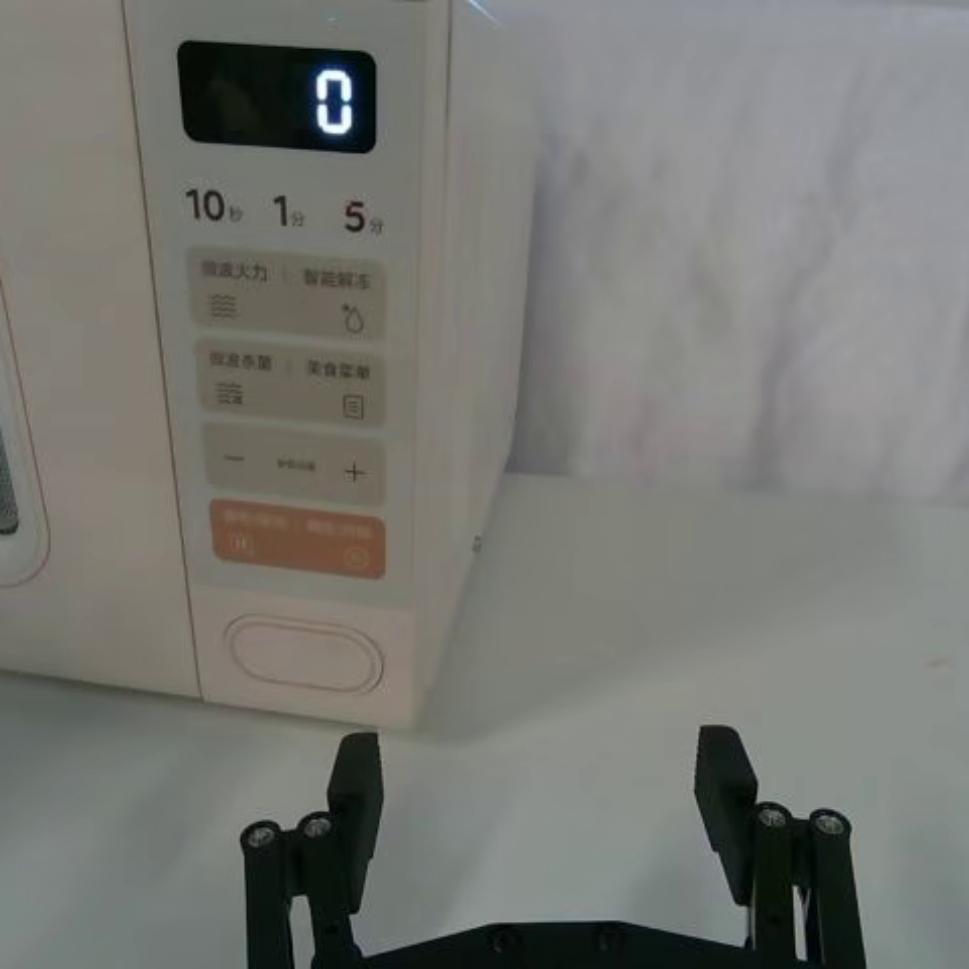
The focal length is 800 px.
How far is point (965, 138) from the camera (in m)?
0.503
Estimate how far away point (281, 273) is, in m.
0.223
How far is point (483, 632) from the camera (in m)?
0.369
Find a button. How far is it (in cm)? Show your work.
Location: (305, 659)
Edges: (226, 644), (382, 665)
Size in pixels = √((382 − 226)² + (665 − 644)²) = 157 px
Real size ≈ 5.6 cm
Distance from the camera = focal length × real size / size in pixels = 800 × 5.6 / 157 = 28.5 cm
